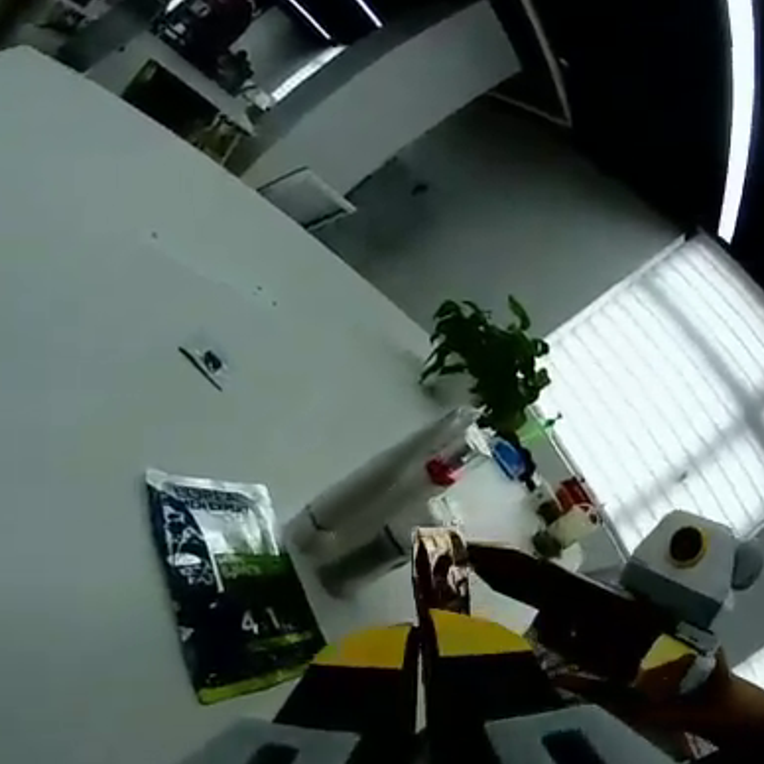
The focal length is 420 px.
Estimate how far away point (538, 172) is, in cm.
277.7
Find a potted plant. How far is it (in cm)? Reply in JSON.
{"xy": [499, 355], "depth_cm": 101.0}
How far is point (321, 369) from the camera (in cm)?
61.9
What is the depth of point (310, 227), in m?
1.46
